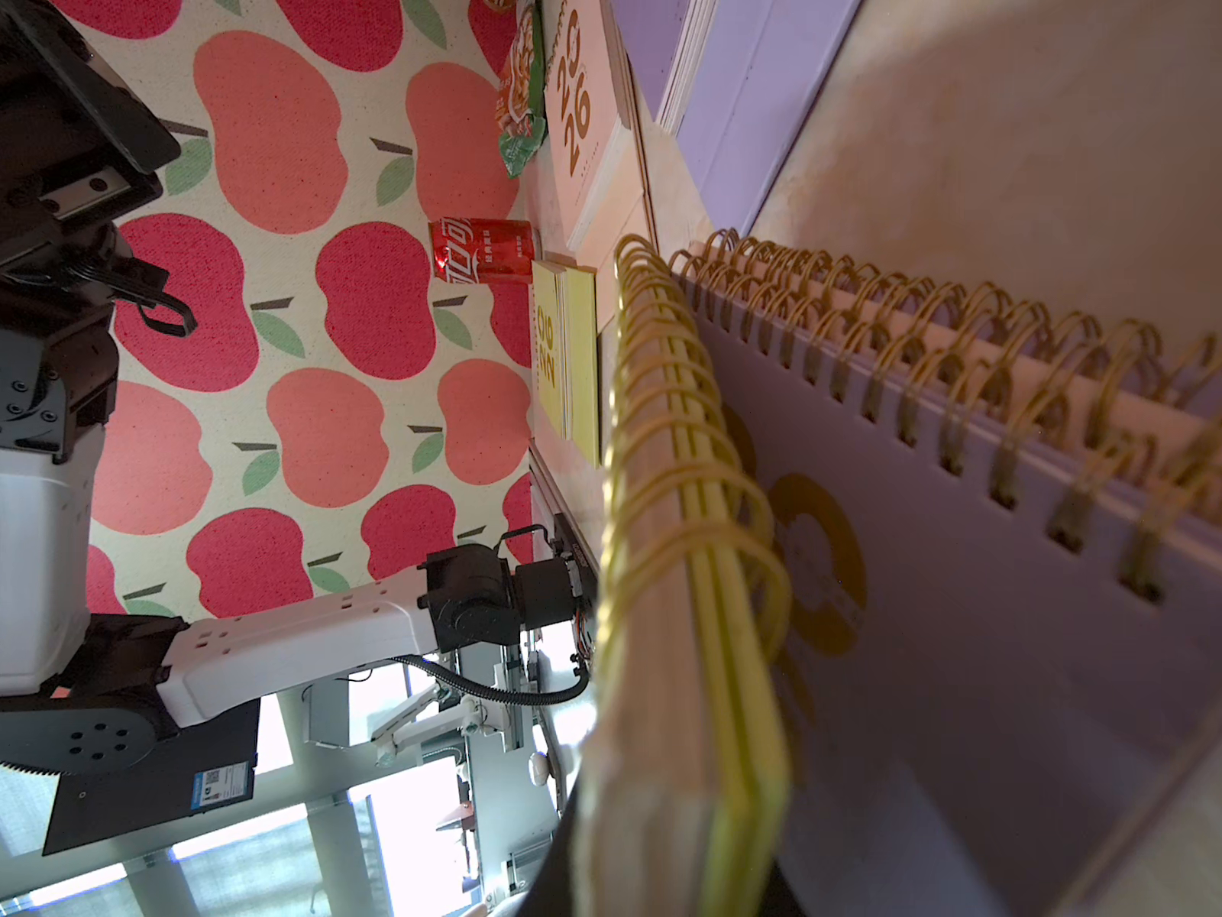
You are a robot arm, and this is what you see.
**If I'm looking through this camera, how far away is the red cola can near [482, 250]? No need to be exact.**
approximately 56cm

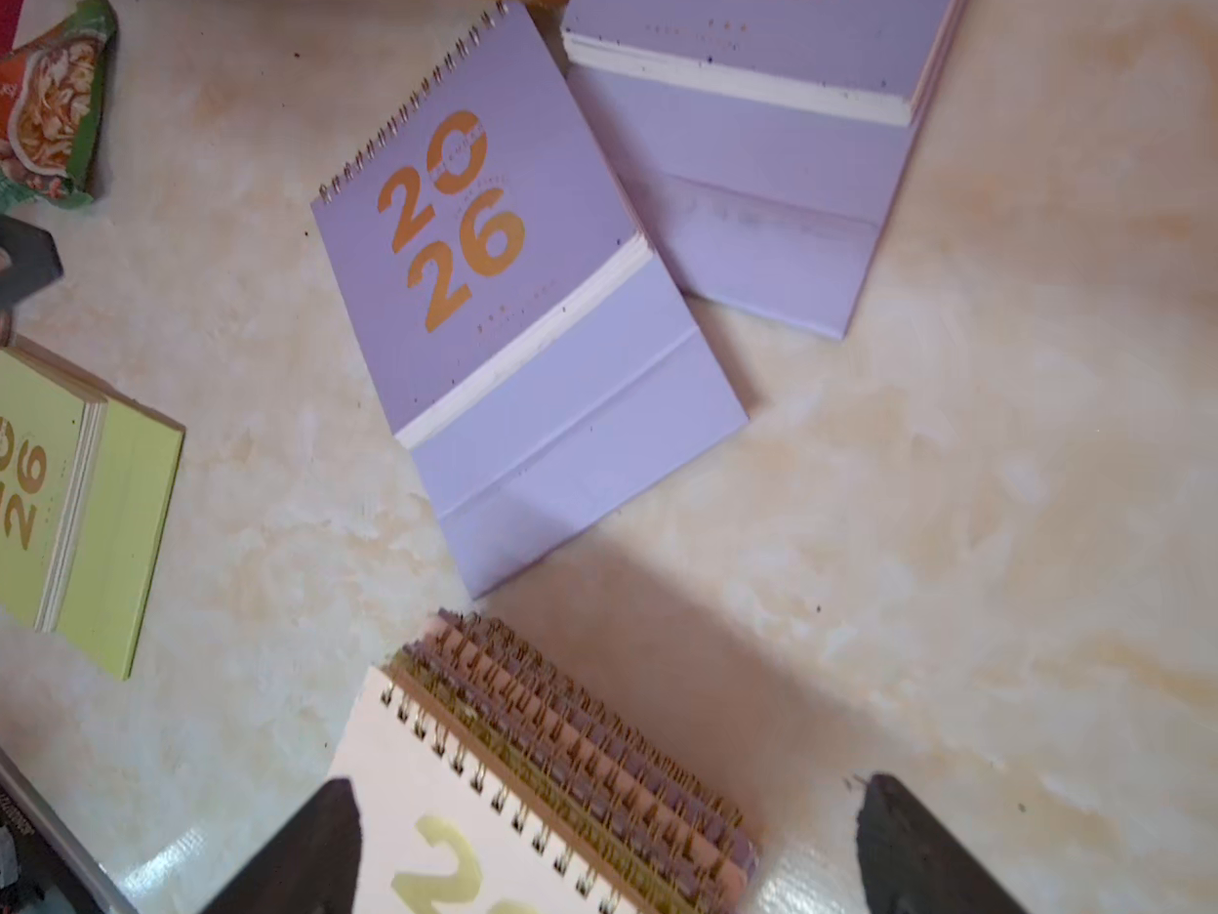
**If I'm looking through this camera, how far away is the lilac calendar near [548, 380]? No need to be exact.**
approximately 29cm

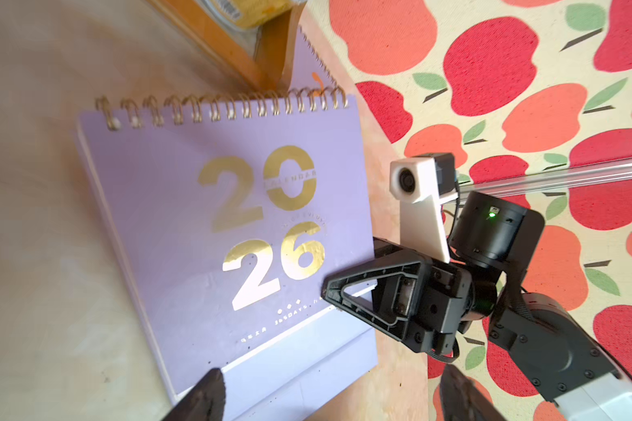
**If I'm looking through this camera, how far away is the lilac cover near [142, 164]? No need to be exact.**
approximately 12cm

